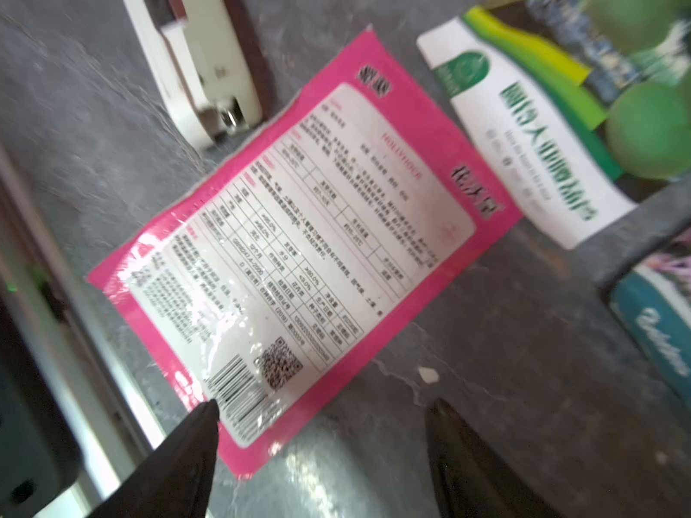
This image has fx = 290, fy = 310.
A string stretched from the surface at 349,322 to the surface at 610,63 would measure 16.7 cm.
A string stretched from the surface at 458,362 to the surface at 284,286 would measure 8.4 cm.
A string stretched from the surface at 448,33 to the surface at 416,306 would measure 12.4 cm.
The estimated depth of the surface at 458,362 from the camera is 13.6 cm.
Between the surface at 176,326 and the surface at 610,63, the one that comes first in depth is the surface at 176,326.
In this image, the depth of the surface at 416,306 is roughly 13.6 cm.
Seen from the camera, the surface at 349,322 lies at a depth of 13.1 cm.
